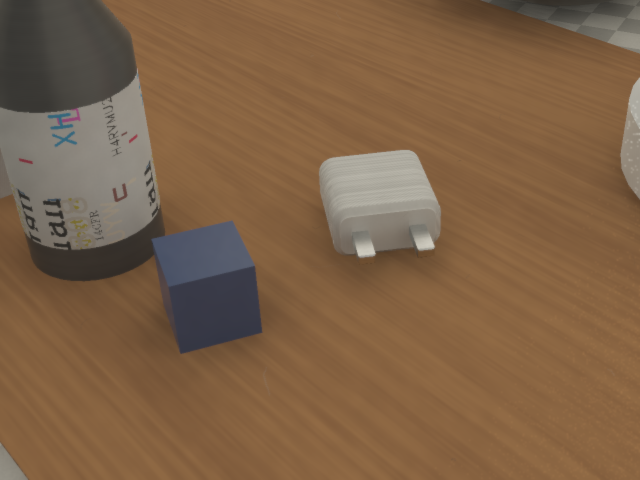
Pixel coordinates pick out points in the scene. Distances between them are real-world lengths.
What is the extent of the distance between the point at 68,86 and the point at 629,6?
1.228 ft

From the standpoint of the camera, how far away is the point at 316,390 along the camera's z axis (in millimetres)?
302

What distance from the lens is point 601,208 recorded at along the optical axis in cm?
38.0

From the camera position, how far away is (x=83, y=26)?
0.312 m

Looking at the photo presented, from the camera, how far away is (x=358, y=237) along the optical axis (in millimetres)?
348

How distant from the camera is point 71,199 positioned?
335 millimetres

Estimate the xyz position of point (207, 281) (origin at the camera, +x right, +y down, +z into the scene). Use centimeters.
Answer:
(-3.7, 1.4, 30.7)

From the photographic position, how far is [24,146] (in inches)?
12.78

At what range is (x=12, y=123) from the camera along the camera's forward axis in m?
0.321

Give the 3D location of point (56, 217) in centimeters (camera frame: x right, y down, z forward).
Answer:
(-9.6, -0.8, 34.0)

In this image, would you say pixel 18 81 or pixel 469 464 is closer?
pixel 469 464

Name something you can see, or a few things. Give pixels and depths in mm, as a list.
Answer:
- block (207,286): 308 mm

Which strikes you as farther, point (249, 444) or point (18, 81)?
point (18, 81)

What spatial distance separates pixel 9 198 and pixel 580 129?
261mm

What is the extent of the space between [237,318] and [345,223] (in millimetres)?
59

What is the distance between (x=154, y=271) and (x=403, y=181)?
0.102 m

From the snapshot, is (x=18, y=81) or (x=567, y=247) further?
(x=567, y=247)

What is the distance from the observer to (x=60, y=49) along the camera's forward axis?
308 millimetres
